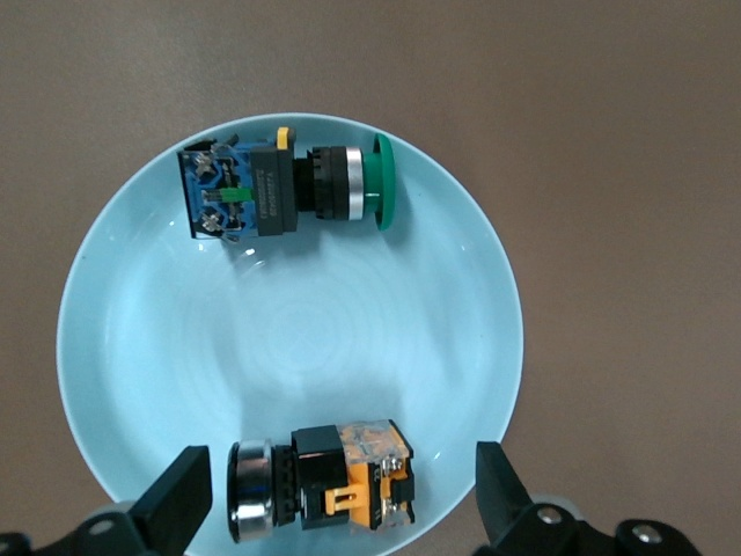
Which way should the end effector shift to line up with the blue plate at 140,232, left or right? left
How do I reposition the tool tip sideways and up or down so it's aimed at the green switch at 284,187 in cm? Use signs: + is left and down. 2.3, -9.7
The blue plate at 140,232 relative to the end effector axis, up/down, as seen from the wrist camera in cm? Count down as positive. -8.1
What move in the gripper's own frame would carry the fingertips to the orange switch at 318,477 in cm? Count left and down and forward as positive. 1.0, 0.8, -0.3
